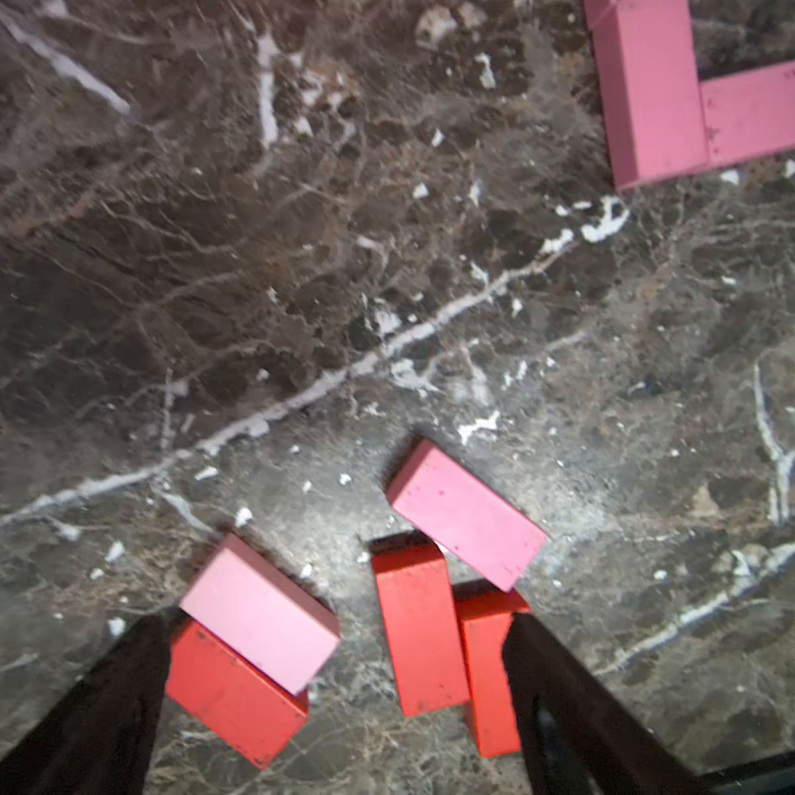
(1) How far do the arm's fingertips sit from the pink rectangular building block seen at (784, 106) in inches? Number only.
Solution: 9.6
